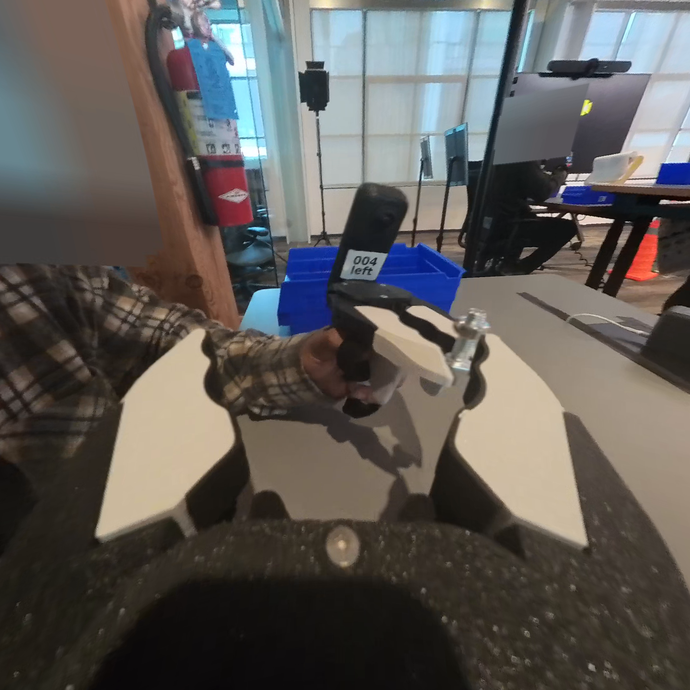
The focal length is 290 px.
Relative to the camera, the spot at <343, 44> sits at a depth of 12.8 ft.
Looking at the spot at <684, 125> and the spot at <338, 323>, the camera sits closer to the spot at <338, 323>.
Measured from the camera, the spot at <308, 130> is 13.5 ft away.
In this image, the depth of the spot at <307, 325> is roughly 1.5 ft.
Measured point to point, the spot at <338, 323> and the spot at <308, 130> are 16.3 ft apart.
